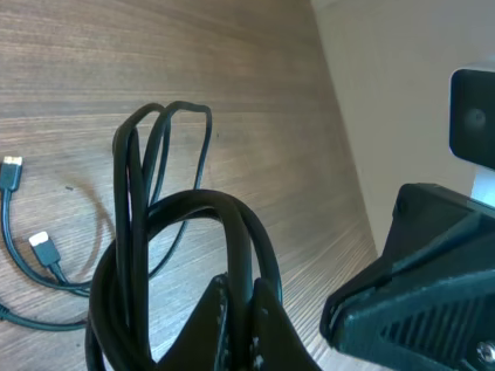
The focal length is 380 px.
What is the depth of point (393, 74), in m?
0.779
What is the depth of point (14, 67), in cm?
31.8
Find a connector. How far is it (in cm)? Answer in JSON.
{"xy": [9, 172], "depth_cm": 29.4}
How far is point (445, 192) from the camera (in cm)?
17.6
